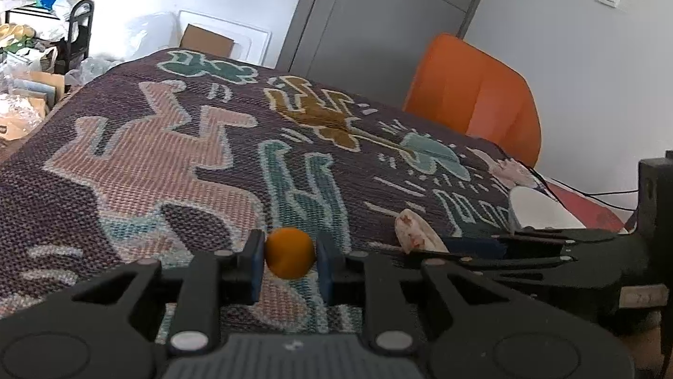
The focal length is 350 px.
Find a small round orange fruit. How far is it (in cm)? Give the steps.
Location: (290, 252)
Edges: (286, 227), (292, 278)
Apparent span = √((292 − 286)² + (278 − 227)²) = 51 px
Real span ≈ 2.0 cm
Depth = focal length × real span / apparent span = 350 × 2.0 / 51 = 13.7 cm
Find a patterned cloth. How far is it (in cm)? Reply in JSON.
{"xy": [180, 152], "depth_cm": 26.8}
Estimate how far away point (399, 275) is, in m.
0.093
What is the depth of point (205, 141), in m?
0.296
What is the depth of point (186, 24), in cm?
154.7
